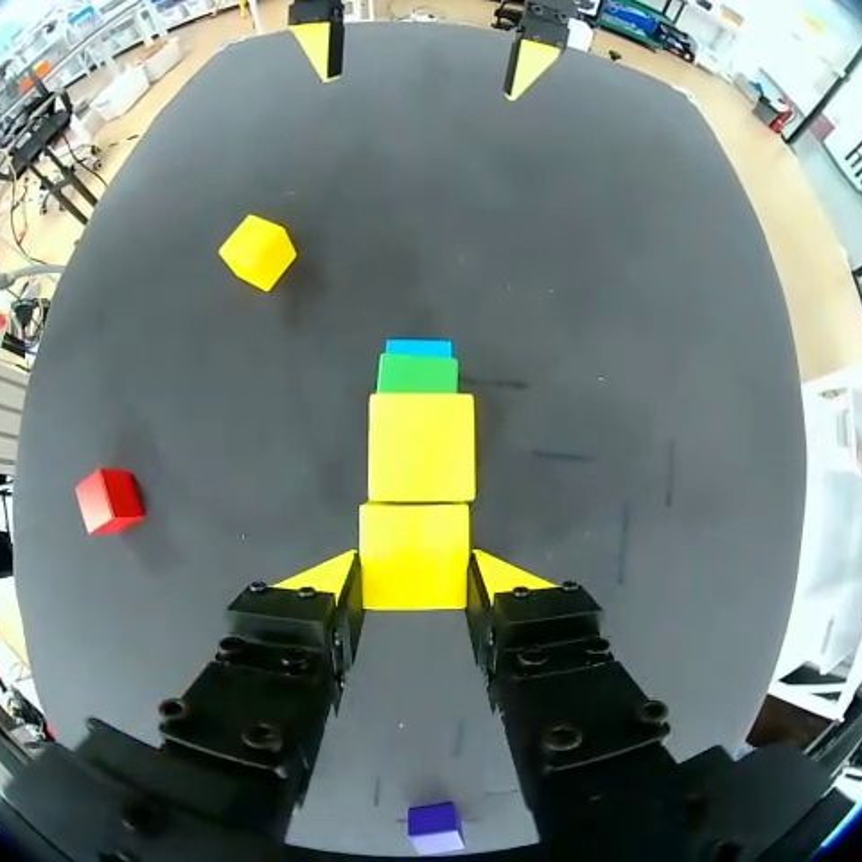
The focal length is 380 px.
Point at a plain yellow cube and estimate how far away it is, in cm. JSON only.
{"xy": [259, 252], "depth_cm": 18.0}
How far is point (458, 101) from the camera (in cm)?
24.7
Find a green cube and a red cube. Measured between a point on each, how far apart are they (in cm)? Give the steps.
Green cube: pixel (403, 372), depth ≈ 13.6 cm
Red cube: pixel (106, 494), depth ≈ 15.1 cm
Gap in the image plane ≈ 17.9 cm
Depth gap = 15.1 - 13.6 = 1.5 cm
Distance = sqrt(gap in the image plane^2 + depth gap^2) = sqrt(17.9^2 + 1.5^2) = 18.0 cm
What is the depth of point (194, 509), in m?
0.181
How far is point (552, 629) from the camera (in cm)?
6.8
